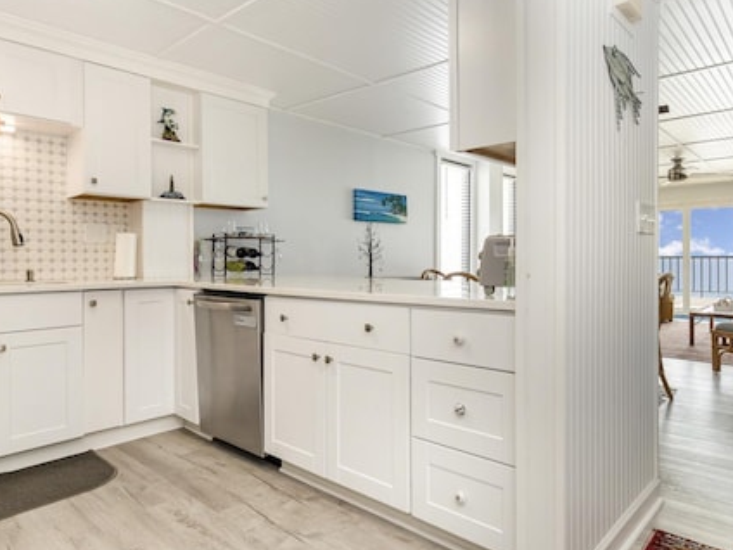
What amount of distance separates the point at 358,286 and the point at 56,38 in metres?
2.19

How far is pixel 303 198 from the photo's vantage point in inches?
184

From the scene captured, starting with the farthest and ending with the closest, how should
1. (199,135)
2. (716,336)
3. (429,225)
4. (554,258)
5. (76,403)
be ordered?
1. (429,225)
2. (716,336)
3. (199,135)
4. (76,403)
5. (554,258)

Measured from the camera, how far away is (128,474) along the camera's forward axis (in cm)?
268

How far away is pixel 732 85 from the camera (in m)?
3.76

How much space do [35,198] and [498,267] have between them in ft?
9.20

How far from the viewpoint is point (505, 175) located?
22.1 feet

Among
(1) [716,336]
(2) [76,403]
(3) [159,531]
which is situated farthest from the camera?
(1) [716,336]

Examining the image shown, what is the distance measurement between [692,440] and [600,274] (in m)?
1.92

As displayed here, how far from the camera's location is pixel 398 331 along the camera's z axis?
197cm

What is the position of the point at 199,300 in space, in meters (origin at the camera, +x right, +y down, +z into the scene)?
(-0.92, 0.14, 3.06)

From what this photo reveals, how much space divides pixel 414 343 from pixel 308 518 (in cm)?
88

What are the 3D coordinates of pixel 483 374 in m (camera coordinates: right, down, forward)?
(0.38, 0.32, 1.70)

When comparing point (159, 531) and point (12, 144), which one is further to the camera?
point (12, 144)

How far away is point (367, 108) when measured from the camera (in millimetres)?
4397

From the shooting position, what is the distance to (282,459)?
2554mm

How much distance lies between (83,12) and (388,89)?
1931 millimetres

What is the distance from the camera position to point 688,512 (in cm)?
209

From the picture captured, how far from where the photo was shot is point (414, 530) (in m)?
2.02

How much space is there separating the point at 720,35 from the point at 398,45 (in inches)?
73.0

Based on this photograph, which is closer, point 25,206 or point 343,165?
point 25,206

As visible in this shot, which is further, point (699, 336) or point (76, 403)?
point (699, 336)

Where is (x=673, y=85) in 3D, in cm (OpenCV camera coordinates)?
(229, -141, 379)
